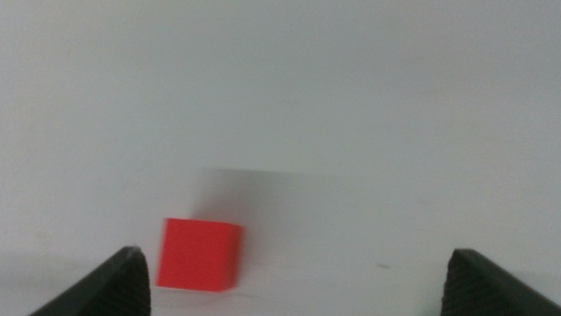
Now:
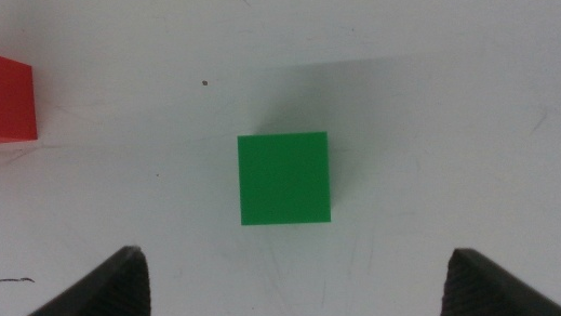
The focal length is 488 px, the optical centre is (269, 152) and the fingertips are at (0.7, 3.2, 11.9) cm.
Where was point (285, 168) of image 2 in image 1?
out of view
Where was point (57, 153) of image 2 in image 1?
[250, 302]
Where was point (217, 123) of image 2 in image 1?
[390, 302]
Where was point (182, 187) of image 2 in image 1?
out of view
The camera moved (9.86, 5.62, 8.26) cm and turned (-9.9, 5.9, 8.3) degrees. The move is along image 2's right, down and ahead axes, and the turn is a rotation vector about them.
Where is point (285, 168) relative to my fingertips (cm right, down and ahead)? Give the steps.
Match in image 1: out of view, so can't triangulate
Depth ≈ 26.5 cm
Right of the camera = (x - centre x) · depth / focal length = (285 - 269) · 26.5 / 488 = 0.9 cm
Down from the camera = (y - centre y) · depth / focal length = (168 - 152) · 26.5 / 488 = 0.9 cm
From the fingertips = (right, down, depth) - fingertips = (0.9, 0.9, 26.5) - (0.7, 3.2, 11.9) = (0.2, -2.3, 14.6) cm
Would closing now pinch that exact spot? no
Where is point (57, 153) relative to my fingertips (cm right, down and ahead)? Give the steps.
Match in image 1: (250, 302)
Lens distortion: small
Without the rotation = (250, 302) rotated by (9.9, -5.9, -8.3) degrees = (216, 219)
Parallax in x = 216 - 57 = 159 px
Pixels from centre = 216 - 269 = -53 px
Depth = (focal length · move right - pixels from centre · move ahead) / parallax = (488 · 9.86 - (-53) · 8.26) / 159 = (4811.68 - (-437.78)) / 159 = 5249.46 / 159 = 33.0 cm
Right of the camera ≈ -14.2 cm
Down from the camera ≈ 0.0 cm
From the fingertips = (right, down, depth) - fingertips = (-14.2, 0.0, 33.0) - (0.7, 3.2, 11.9) = (-14.9, -3.2, 21.1) cm
Would closing now pinch that exact spot? no
